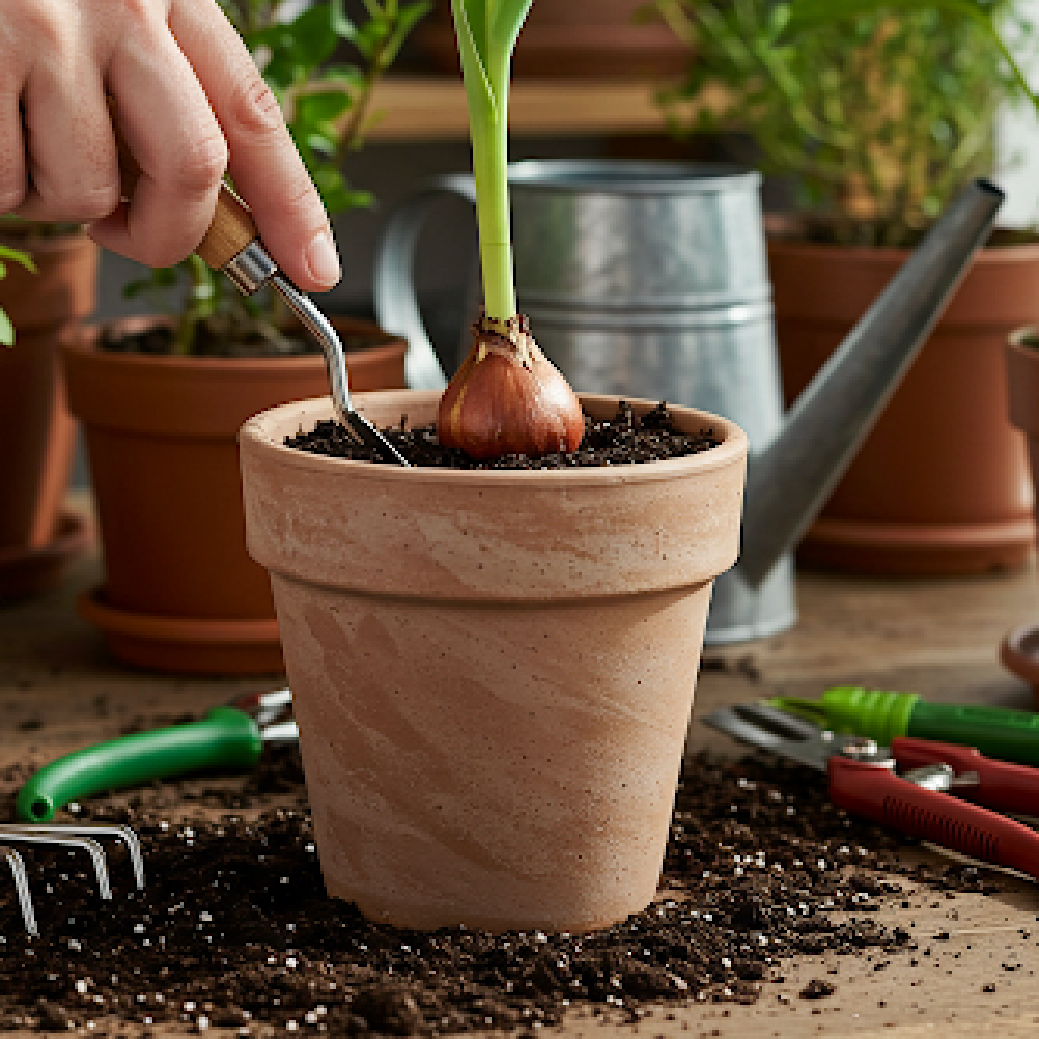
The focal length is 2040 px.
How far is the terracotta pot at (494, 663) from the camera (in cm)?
77.1
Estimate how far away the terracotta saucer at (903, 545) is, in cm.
135.7
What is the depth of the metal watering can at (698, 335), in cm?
118.1
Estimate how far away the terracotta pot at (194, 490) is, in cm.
115.0
